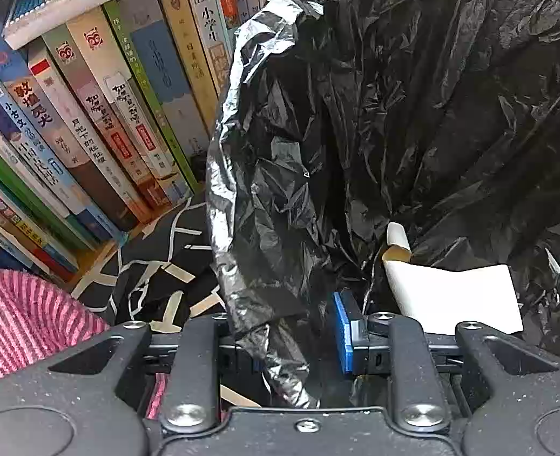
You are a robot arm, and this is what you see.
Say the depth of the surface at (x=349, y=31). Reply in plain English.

It's roughly 16.8 cm from the lens.

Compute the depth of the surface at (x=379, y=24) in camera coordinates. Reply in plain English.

Somewhere near 18.6 cm.

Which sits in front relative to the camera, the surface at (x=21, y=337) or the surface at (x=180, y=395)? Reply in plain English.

It's the surface at (x=180, y=395).

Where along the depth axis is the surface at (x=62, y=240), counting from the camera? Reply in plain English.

Depth: 33.8 cm.

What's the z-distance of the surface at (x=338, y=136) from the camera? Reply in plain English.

About 19.8 cm from the camera.

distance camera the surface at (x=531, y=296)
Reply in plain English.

Roughly 27.5 cm from the viewpoint.

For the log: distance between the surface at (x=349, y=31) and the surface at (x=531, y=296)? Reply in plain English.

Looks like 24.9 cm.

